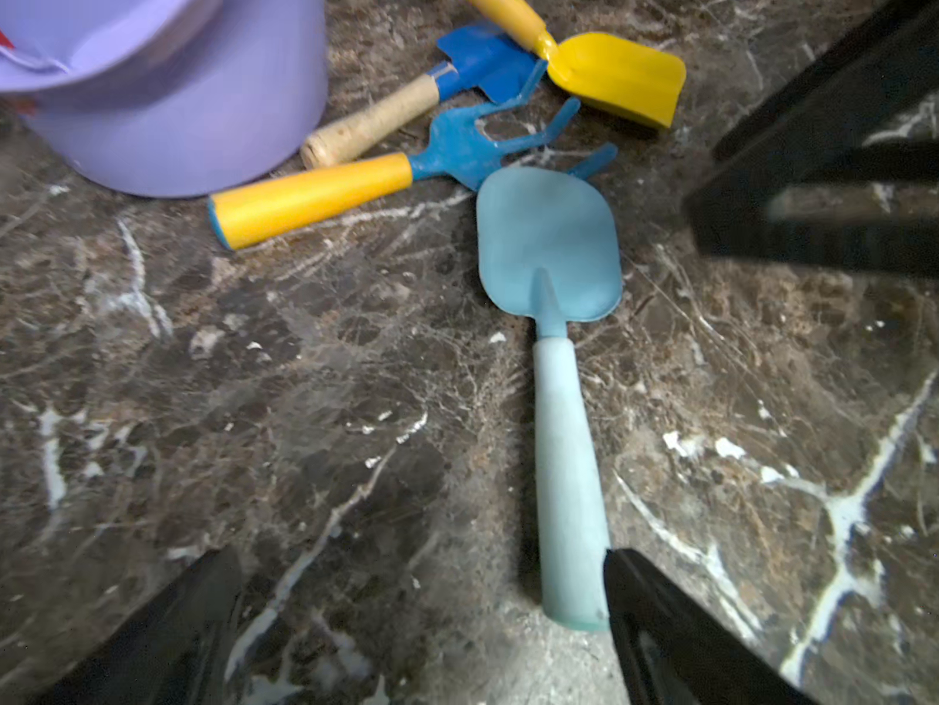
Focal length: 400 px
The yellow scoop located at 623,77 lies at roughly 0.256 m from the camera.
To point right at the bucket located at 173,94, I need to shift 0.097 m left and 0.099 m up.
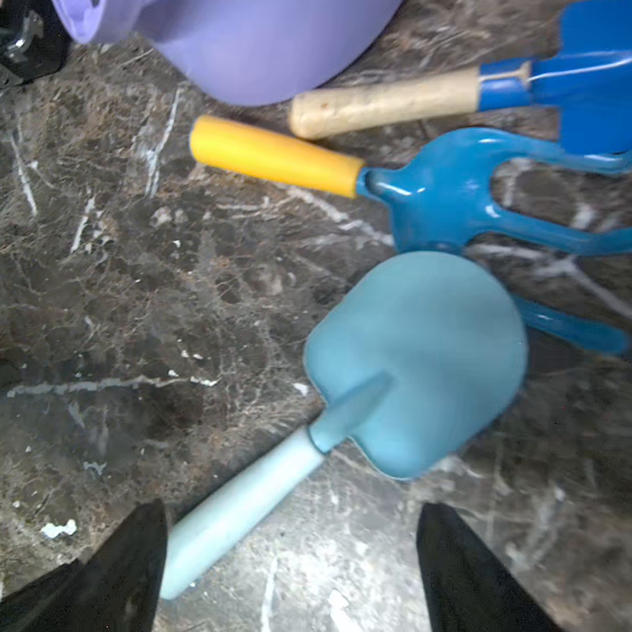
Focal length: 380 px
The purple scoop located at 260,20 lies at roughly 0.160 m from the camera.
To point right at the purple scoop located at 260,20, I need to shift 0.013 m left and 0.114 m up.
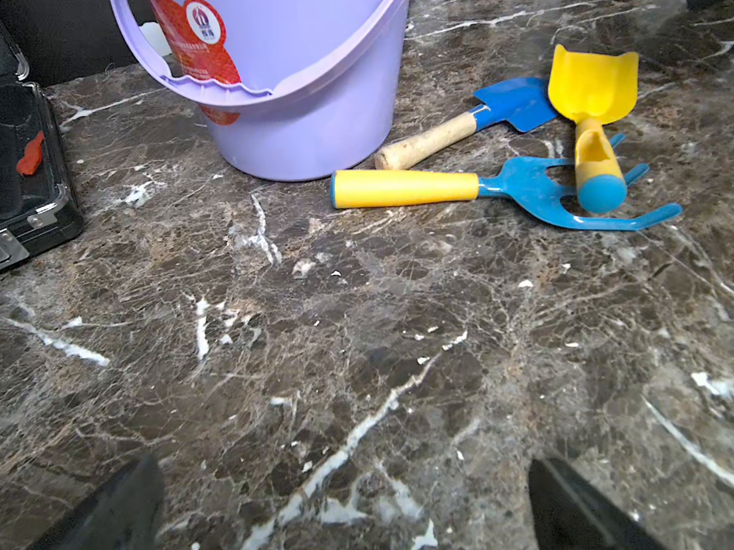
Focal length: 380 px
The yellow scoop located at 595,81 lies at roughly 0.324 m from the camera.
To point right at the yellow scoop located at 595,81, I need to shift 0.216 m right and 0.068 m up.
